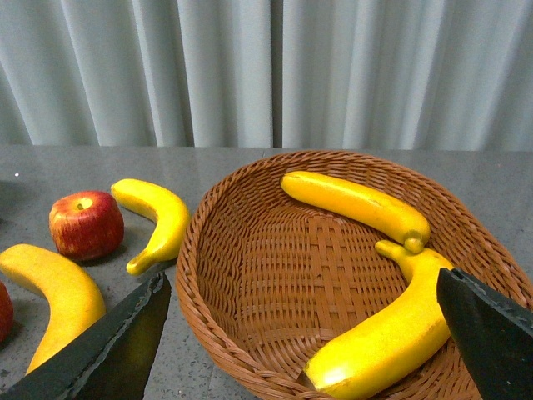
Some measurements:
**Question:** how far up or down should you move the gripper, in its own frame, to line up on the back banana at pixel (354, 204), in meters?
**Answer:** 0.113 meters down

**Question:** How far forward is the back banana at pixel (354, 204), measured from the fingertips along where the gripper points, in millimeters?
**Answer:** 238 millimeters

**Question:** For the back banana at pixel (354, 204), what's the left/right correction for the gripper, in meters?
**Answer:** 0.087 meters to the right

